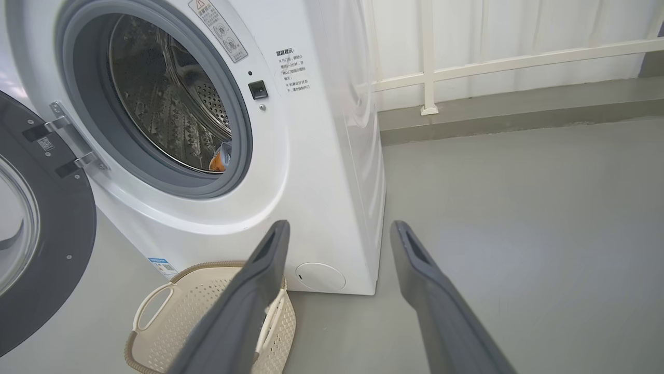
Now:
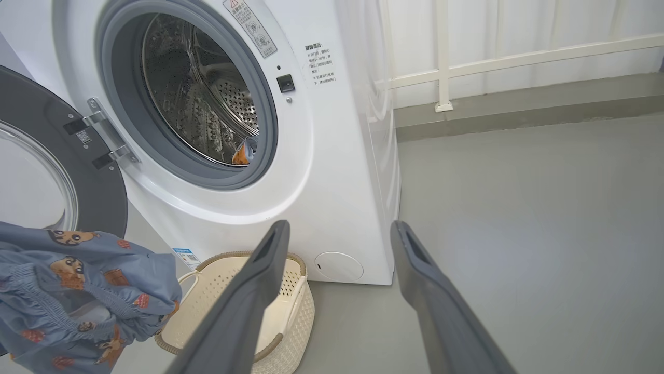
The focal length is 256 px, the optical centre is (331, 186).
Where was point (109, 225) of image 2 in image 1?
[76, 236]
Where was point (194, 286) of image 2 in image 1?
[169, 299]
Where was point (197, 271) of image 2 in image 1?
[172, 283]
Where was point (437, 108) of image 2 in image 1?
[422, 111]
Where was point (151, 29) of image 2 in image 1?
[119, 29]
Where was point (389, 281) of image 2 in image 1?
[372, 291]
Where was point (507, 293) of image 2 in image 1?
[490, 302]
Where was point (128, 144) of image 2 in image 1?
[95, 150]
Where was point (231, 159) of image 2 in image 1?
[208, 165]
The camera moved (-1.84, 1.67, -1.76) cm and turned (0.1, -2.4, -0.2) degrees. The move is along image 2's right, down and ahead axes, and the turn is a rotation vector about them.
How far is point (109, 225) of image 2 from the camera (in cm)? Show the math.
Same point in image 1: (76, 236)
Lens distortion: too large to triangulate
Depth ≈ 48.5 cm
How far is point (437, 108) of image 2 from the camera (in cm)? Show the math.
Same point in image 1: (422, 111)
Lens distortion: small
With the camera's turn undone = (422, 111) rotated by (-0.1, 2.4, 0.2) degrees = (434, 111)
Disparity in x = 434 - 437 = -3 px, too small to triangulate
Depth ≈ 108.6 cm
